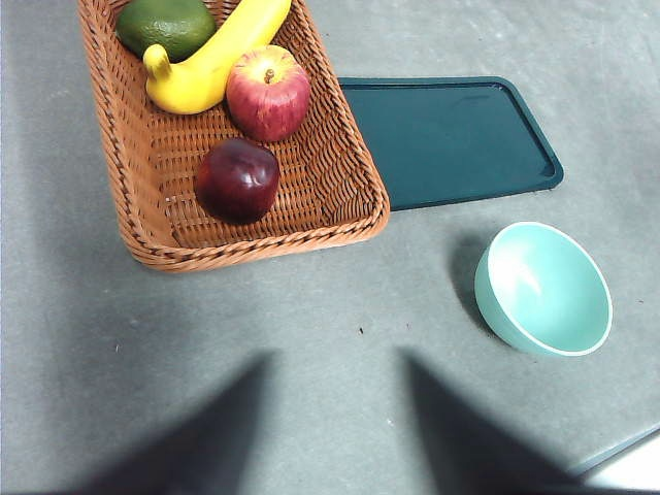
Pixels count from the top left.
| Image-frame vertical shift to point the jaws at the red apple at (x=269, y=83) | up |
| fingertip distance (the green fruit) (m) | 0.37 |
| the dark tray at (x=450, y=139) along-axis offset from the fingertips (m) | 0.42 |
| claw tip to the bowl at (x=541, y=293) distance (m) | 0.39 |
| forward TCP travel left to the wicker basket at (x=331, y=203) (m) | 0.29 |
| depth reading for the red apple at (x=269, y=83) (m) | 0.37 |
| the red apple at (x=269, y=83) horizontal offset from tool tip (m; use signs: + is right) | -0.06 |
